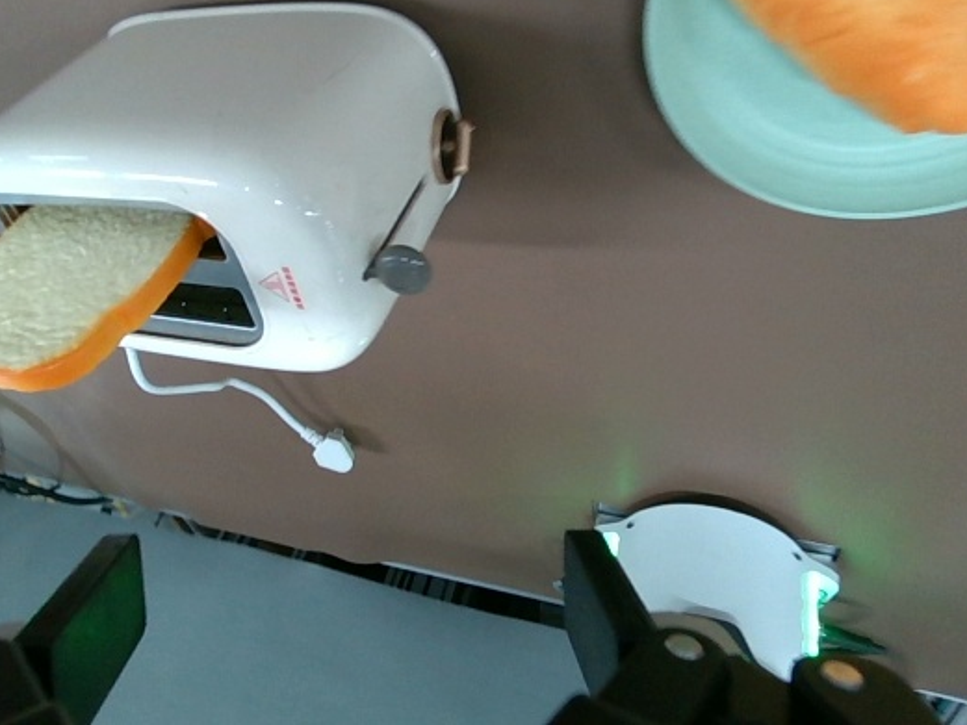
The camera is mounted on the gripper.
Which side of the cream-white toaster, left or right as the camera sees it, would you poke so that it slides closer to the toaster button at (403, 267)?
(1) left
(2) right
(1) left
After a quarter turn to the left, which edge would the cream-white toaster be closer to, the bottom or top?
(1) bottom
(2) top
(1) bottom
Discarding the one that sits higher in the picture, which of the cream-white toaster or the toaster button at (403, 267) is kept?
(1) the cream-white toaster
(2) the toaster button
(2) the toaster button
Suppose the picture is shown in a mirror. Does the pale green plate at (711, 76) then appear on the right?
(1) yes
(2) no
(2) no
